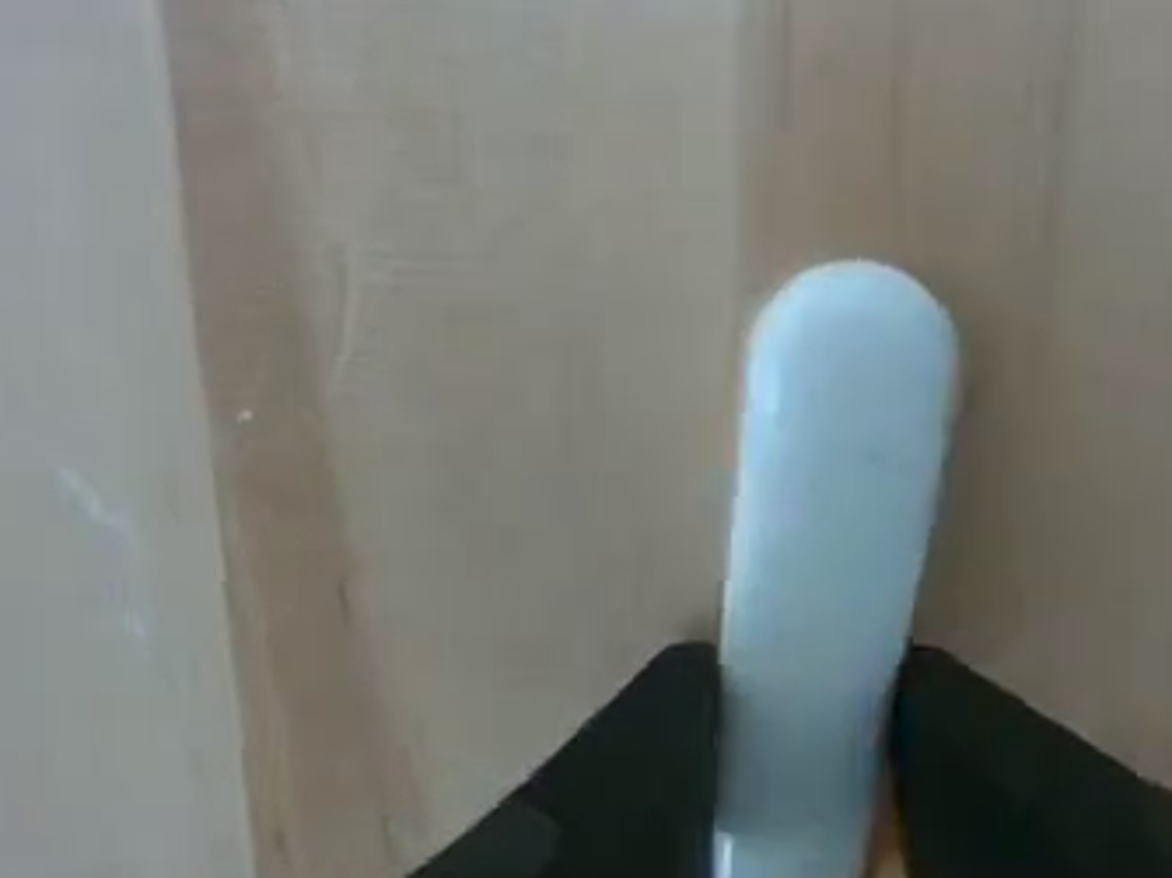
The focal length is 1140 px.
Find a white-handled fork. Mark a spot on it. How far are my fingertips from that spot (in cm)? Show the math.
Where the fingertips would meet: at (803, 691), depth: about 11.0 cm
White-handled fork: at (816, 585), depth: about 9.2 cm
Ahead = object depth - fingertip depth = 9.2 - 11.0 = -1.8 cm
Right of the fingertips: about -0.1 cm
Down from the fingertips: about -1.2 cm
Total distance = sqrt(ahead^2 + right^2 + down^2) = sqrt((-1.8)^2 + (-0.1)^2 + (-1.2)^2) = 2.2 cm
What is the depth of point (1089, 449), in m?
0.10
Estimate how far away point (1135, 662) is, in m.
0.10
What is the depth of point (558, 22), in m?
0.08
